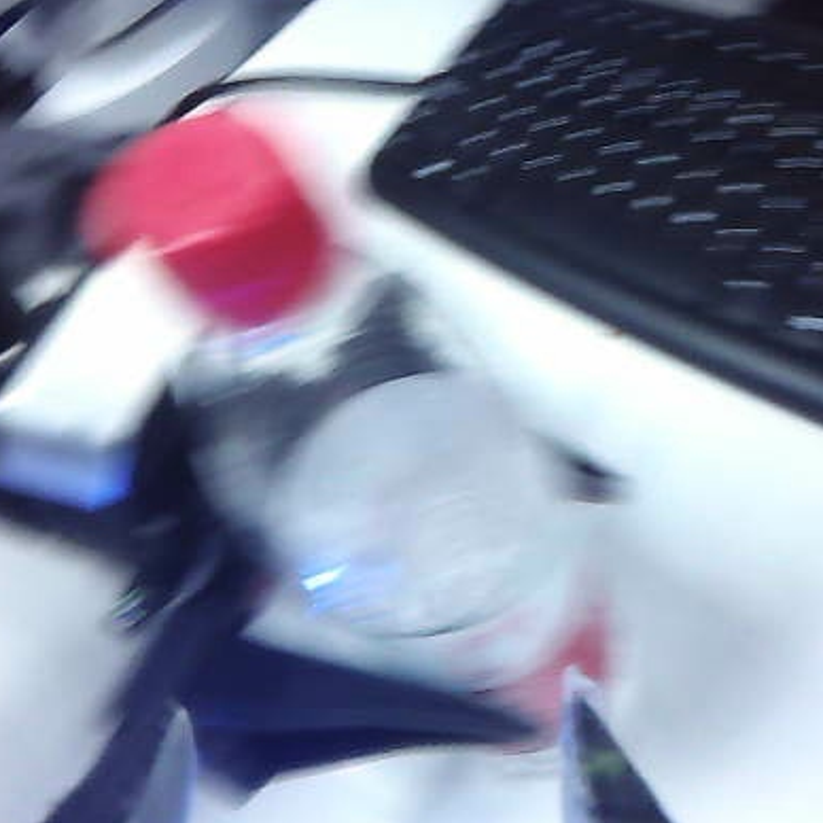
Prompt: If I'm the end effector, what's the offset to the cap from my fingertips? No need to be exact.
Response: 3 centimetres to the left, 3 centimetres up, 6 centimetres forward.

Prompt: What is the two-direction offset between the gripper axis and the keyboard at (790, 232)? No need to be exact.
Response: 12 centimetres to the right, 7 centimetres down.

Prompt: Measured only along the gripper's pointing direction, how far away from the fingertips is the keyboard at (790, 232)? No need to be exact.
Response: 26 centimetres.

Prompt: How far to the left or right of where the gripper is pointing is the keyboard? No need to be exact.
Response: 12 centimetres to the right.

